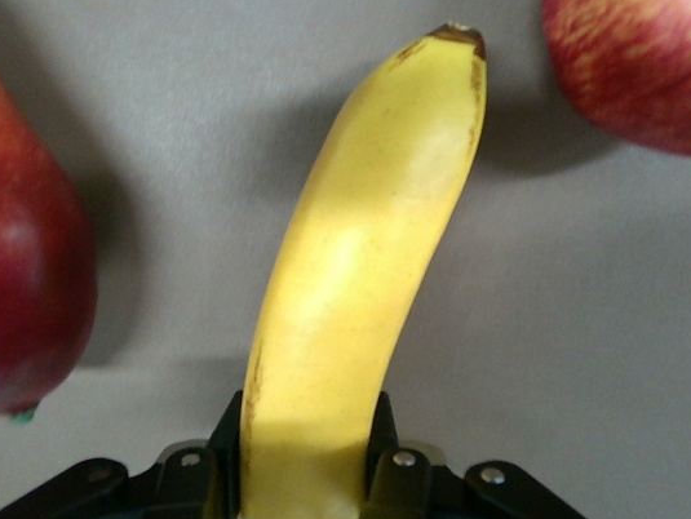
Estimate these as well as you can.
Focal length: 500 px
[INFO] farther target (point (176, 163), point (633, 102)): point (176, 163)
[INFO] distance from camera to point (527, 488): 10.7 cm
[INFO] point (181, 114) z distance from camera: 15.5 cm
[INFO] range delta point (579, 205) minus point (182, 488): 5.8 cm
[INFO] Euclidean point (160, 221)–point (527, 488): 12.9 cm
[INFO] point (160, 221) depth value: 16.3 cm
